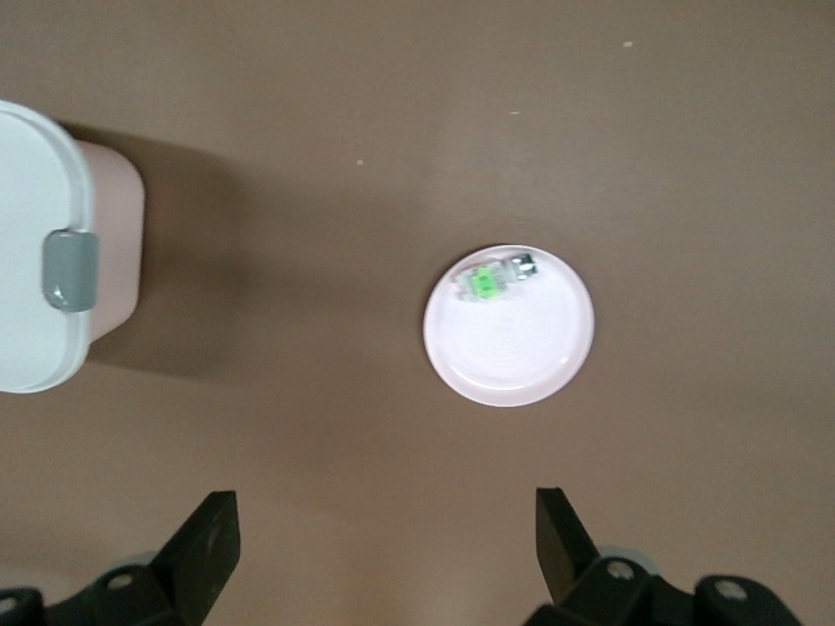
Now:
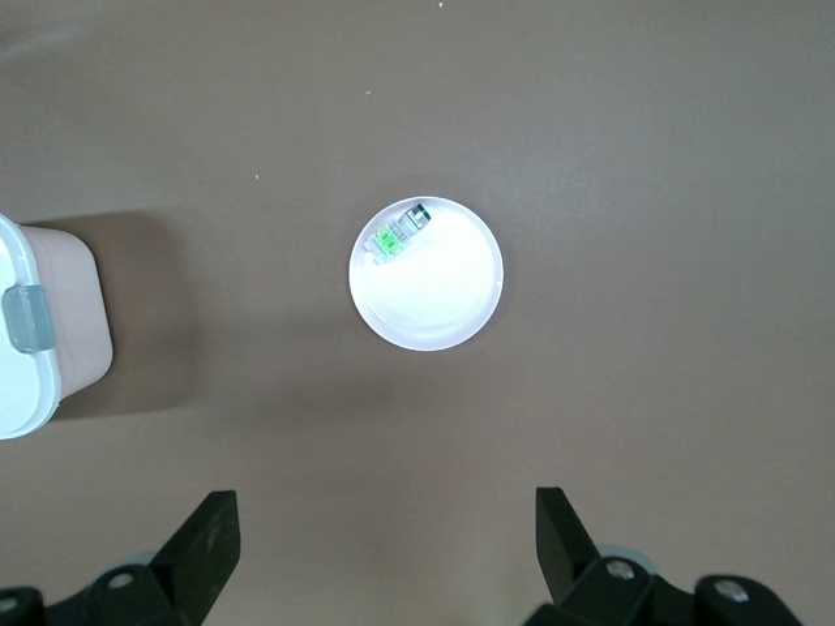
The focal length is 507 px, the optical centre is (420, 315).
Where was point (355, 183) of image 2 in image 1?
[466, 205]
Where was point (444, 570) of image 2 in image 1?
[418, 605]
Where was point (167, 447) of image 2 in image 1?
[168, 414]
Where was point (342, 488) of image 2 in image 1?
[343, 505]
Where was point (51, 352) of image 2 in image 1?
[87, 313]
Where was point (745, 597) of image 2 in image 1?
on the gripper
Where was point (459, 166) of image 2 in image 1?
[582, 225]
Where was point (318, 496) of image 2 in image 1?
[316, 505]
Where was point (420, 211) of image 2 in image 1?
[528, 263]
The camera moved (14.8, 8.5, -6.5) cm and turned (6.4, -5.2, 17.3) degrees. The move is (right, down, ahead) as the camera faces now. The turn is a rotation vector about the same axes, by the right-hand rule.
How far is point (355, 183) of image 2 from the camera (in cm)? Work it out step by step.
Match in image 1: (466, 205)
Lens distortion: small
Corrected for the turn = (466, 205) rotated by (-6.4, 5.2, -17.3) degrees = (485, 246)
Parallax in x = 485 - 355 = 130 px
Pixels from centre = 485 - 420 = 65 px
Depth = (focal length × move right - pixels from centre × move ahead) / parallax = (507 × 14.8 - 65 × (-6.5)) / 130 = (7503.6 - (-422.5)) / 130 = 7926.1 / 130 = 61.0 cm
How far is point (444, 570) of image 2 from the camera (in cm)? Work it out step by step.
Match in image 1: (418, 605)
Lens distortion: small
Corrected for the turn = (418, 605) rotated by (-6.4, 5.2, -17.3) degrees = (568, 668)
Parallax in x = 568 - 444 = 124 px
Pixels from centre = 568 - 420 = 148 px
Depth = (focal length × move right - pixels from centre × move ahead) / parallax = (507 × 14.8 - 148 × (-6.5)) / 124 = (7503.6 - (-962)) / 124 = 8465.6 / 124 = 68.3 cm
